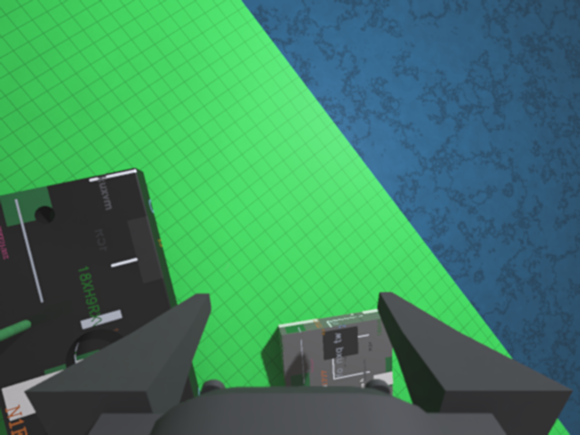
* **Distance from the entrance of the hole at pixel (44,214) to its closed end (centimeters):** 1
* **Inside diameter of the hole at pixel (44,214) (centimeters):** 1
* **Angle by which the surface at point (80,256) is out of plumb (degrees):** 90
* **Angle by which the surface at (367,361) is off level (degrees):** 11
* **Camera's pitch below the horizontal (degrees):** 81
